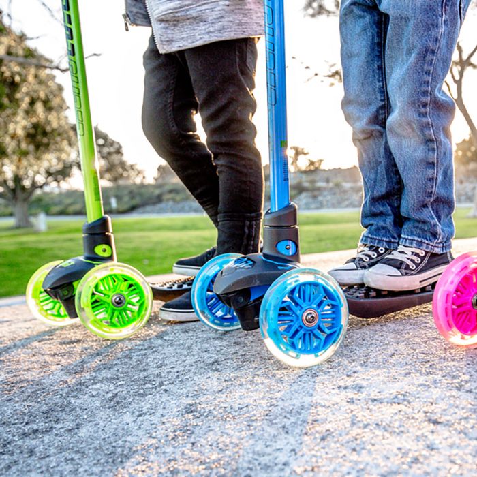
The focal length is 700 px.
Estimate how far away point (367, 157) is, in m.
1.41
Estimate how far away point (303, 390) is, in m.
1.05
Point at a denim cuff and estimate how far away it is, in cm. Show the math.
Location: (426, 244)
Edge pixels: (399, 240), (450, 249)
Apparent size = sqrt((450 - 399)^2 + (249 - 240)^2) = 52 px
Physical size ≈ 9.8 cm
Depth = focal length * physical size / apparent size = 700 * 9.8 / 52 = 131.9 cm
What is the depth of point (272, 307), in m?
1.09
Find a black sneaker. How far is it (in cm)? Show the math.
Location: (407, 269)
Edge pixels: (364, 279), (453, 259)
Apparent size = sqrt((453 - 364)^2 + (279 - 259)^2) = 91 px
Physical size ≈ 17.0 cm
Depth = focal length * physical size / apparent size = 700 * 17.0 / 91 = 130.8 cm
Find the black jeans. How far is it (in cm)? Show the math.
Location: (222, 126)
Edge pixels: (187, 50), (244, 253)
Apparent size = sqrt((244 - 187)^2 + (253 - 50)^2) = 211 px
Physical size ≈ 44.0 cm
Depth = focal length * physical size / apparent size = 700 * 44.0 / 211 = 146.0 cm
